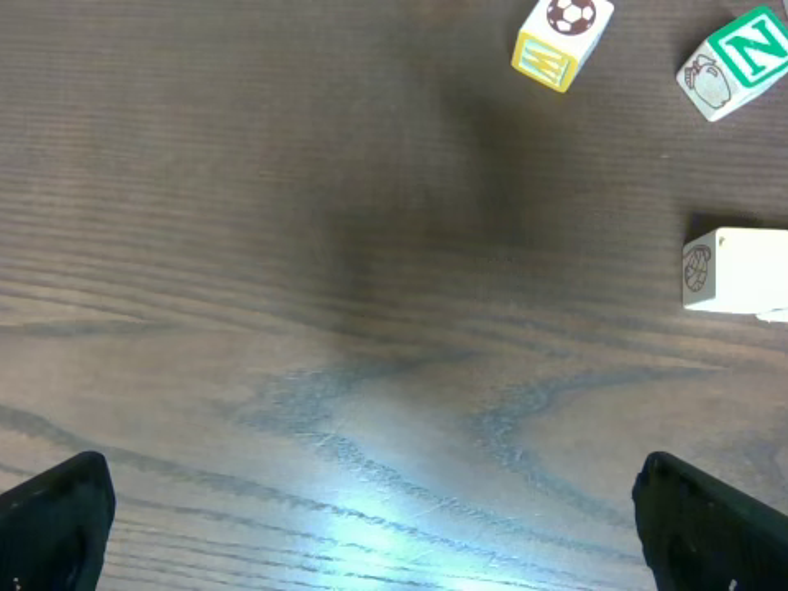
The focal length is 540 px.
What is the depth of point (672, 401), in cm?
23.2
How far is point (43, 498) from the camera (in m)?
0.08
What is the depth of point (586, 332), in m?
0.24
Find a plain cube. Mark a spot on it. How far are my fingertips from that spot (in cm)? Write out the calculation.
Where the fingertips would meet: pixel (362, 485), depth ≈ 9.5 cm
Plain cube: pixel (737, 261), depth ≈ 20.8 cm
Forward = object depth − fingertip depth = 20.8 − 9.5 = 11.3 cm
Right of the fingertips ≈ 14.6 cm
Down from the fingertips ≈ -4.7 cm
Distance = √(forward² + right² + down²) = √(11.3² + 14.6² + (-4.7)²) = 19.1 cm
